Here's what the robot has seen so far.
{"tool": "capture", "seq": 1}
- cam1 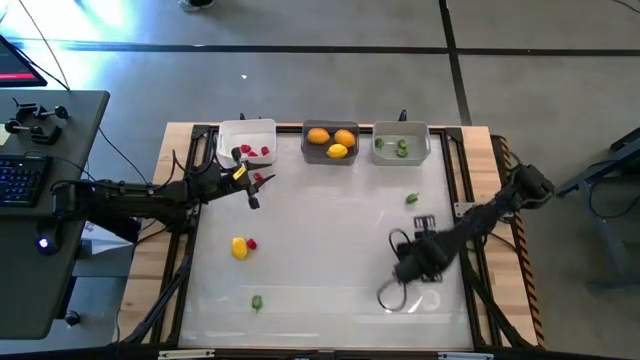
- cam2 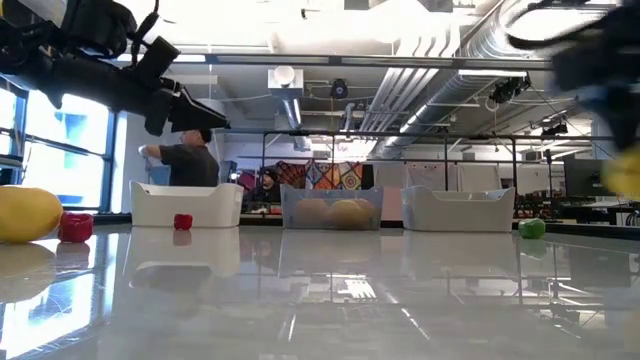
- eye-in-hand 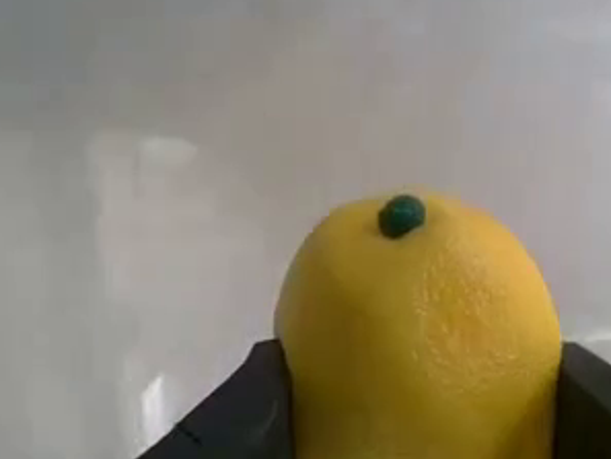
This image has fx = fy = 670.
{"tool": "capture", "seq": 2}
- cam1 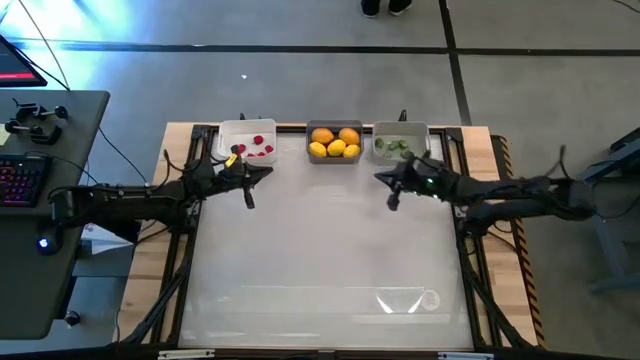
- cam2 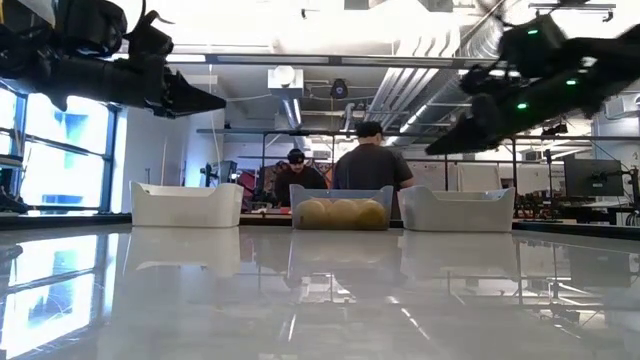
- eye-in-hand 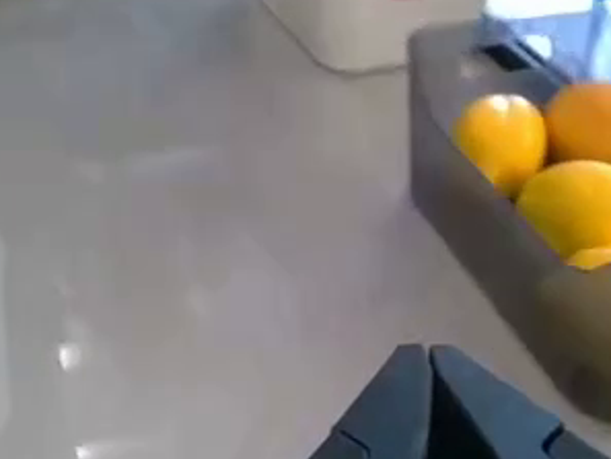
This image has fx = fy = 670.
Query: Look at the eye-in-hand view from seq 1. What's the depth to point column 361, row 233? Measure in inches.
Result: The depth is 3.7 in.
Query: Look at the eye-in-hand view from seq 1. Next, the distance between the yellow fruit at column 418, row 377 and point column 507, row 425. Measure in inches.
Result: Estimated: 0.5 in.
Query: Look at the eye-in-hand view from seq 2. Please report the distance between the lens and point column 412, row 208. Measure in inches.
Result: Approximately 13.7 in.
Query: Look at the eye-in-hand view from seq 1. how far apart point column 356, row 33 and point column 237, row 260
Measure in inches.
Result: 2.4 in or so.
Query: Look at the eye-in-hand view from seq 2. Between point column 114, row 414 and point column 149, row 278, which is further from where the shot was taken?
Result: Point column 149, row 278 is further away.
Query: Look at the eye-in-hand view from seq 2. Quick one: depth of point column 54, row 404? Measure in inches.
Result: 10.0 in from the camera.
